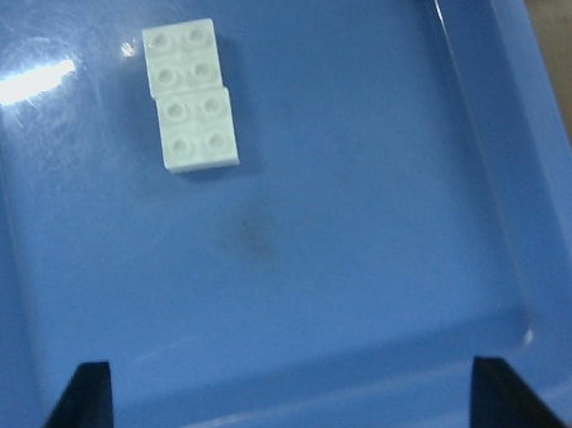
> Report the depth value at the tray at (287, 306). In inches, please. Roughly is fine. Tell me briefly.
Estimated at 10 in.
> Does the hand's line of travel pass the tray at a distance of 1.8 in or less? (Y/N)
Y
